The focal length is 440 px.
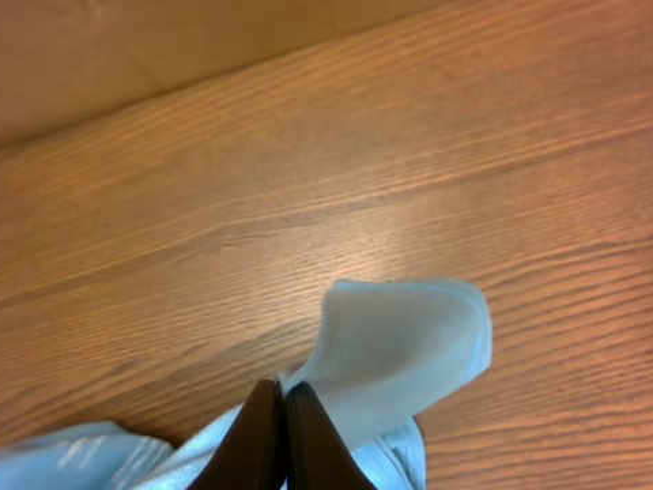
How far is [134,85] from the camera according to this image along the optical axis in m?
0.407

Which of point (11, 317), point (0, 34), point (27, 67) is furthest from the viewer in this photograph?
point (11, 317)

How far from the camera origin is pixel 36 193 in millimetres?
433

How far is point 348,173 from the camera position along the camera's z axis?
411 mm

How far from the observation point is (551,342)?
0.377m

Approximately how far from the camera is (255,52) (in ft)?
1.367

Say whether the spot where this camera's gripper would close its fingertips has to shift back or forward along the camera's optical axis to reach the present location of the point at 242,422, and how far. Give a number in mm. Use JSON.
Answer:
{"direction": "back", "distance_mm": 23}

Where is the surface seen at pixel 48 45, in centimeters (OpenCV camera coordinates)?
(-21.7, -15.6, 32.1)

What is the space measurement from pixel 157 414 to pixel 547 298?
13.95 inches

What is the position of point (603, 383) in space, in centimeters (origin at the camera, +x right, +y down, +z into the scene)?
(21.7, 10.9, 37.0)

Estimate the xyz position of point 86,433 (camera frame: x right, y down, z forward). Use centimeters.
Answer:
(-21.7, 17.1, 37.7)

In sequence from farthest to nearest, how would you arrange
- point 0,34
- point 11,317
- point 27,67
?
1. point 11,317
2. point 27,67
3. point 0,34

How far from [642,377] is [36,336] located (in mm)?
535

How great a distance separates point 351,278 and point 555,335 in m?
0.171

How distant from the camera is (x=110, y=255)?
417mm

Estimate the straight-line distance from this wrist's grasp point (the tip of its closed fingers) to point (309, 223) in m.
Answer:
0.317

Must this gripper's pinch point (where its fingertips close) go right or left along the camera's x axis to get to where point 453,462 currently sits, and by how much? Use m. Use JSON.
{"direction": "right", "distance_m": 0.112}

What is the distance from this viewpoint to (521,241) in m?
0.391

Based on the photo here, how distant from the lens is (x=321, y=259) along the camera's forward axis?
1.316ft

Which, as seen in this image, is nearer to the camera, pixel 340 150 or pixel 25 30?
pixel 25 30

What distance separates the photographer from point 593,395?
1.212 feet

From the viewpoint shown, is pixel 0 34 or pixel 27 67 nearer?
pixel 0 34

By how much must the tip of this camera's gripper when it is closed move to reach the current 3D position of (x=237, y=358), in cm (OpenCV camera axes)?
(-7.1, 6.8, 29.9)

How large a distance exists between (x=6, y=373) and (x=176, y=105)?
1.044 feet

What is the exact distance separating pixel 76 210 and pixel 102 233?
0.040 m

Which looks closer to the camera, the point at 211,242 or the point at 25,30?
the point at 25,30

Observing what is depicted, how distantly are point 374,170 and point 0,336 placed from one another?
15.96 inches
